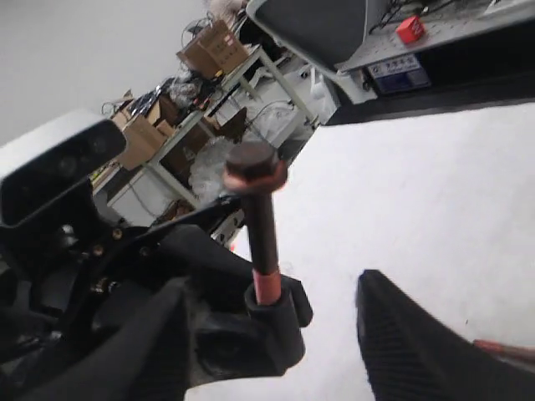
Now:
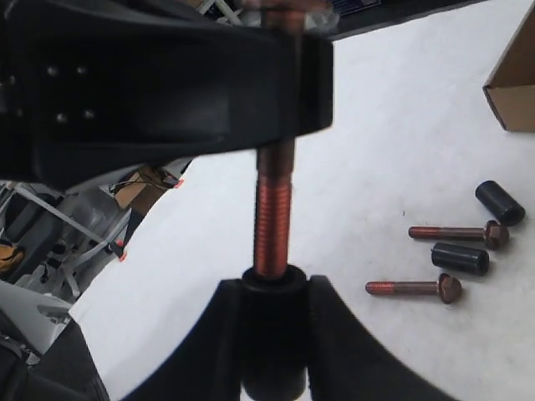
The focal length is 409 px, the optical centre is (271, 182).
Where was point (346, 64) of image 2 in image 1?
[400, 146]
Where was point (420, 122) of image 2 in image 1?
[480, 220]
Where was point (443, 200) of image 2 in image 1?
[508, 307]
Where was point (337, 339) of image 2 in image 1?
on the gripper
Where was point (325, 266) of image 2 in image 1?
hidden
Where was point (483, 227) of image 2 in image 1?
out of view
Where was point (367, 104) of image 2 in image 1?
[423, 191]
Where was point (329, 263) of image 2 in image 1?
hidden
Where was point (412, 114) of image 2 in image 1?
[471, 210]
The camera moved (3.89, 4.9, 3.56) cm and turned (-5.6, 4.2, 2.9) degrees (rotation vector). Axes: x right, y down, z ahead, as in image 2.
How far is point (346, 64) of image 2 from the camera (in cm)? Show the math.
In image 1: (400, 146)
Lens distortion: small
Corrected for the turn = (400, 146) rotated by (5.6, -4.2, -2.9) degrees = (366, 101)
Parallax in y = 101 - 64 = 37 px
Pixels from centre = 101 - 182 = -81 px
Depth = (focal length · move down - pixels from centre · move ahead) / parallax = (409 · 4.9 - (-81) · 3.56) / 37 = (2004.1 - (-288.36)) / 37 = 2292.46 / 37 = 62.0 cm
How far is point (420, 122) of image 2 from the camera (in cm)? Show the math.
In image 1: (480, 220)
Lens distortion: small
Corrected for the turn = (480, 220) rotated by (5.6, -4.2, -2.9) degrees = (444, 170)
Parallax in y = 170 - 122 = 48 px
Pixels from centre = 170 - 182 = -12 px
Depth = (focal length · move down - pixels from centre · move ahead) / parallax = (409 · 4.9 - (-12) · 3.56) / 48 = (2004.1 - (-42.72)) / 48 = 2046.82 / 48 = 42.6 cm
